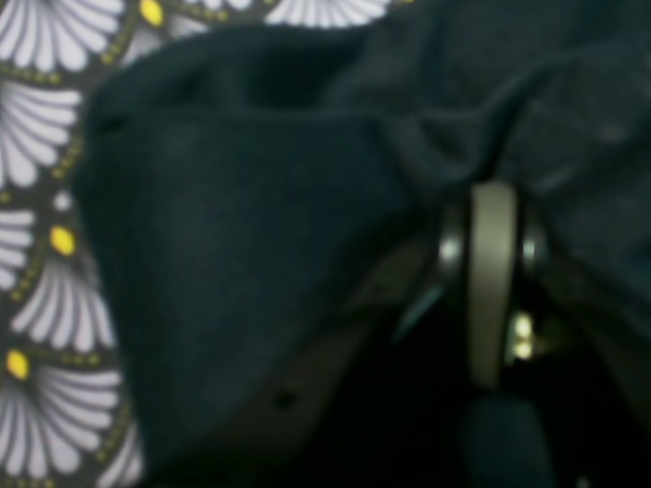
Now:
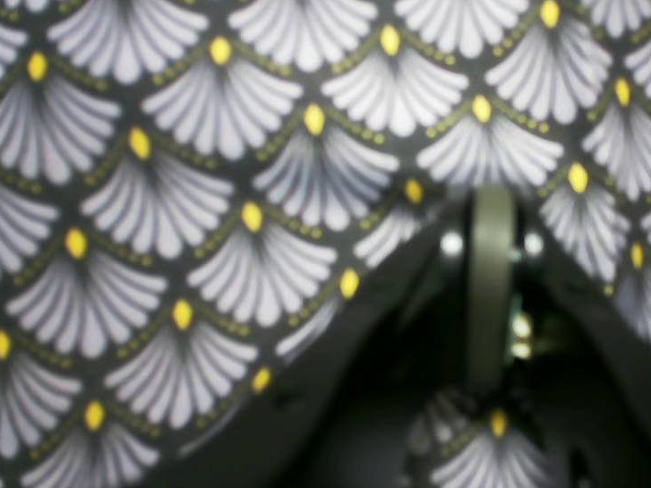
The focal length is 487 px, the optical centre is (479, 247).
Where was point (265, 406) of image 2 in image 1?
on the gripper
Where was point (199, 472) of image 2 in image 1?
on the gripper
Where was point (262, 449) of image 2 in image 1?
on the gripper
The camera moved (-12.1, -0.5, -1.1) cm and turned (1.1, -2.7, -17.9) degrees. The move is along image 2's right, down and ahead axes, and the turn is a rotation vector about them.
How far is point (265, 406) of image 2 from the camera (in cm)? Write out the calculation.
Same point in image 1: it moves with the camera, so can't triangulate
Estimated depth ≈ 6.3 cm
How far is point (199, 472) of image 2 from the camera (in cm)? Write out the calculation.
Same point in image 1: it moves with the camera, so can't triangulate
Estimated depth ≈ 5.3 cm
